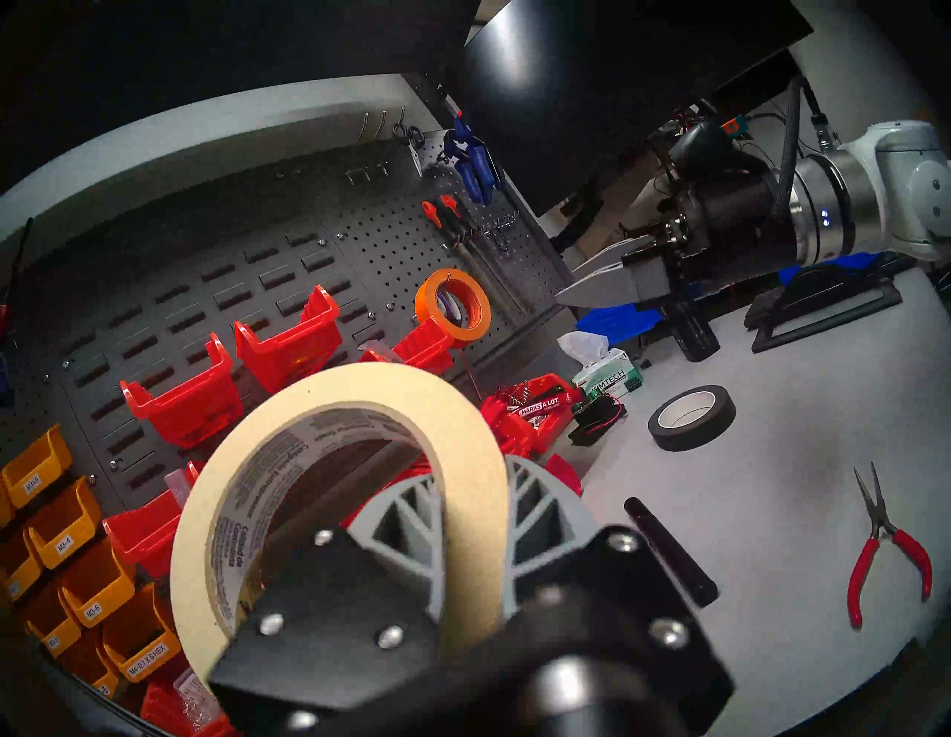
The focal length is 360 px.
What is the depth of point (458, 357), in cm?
66.4
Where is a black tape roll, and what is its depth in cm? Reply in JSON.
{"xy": [701, 413], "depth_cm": 43.5}
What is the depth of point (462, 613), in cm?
8.2
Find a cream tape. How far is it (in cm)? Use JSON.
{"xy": [298, 426], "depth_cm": 13.1}
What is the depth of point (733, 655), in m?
0.184
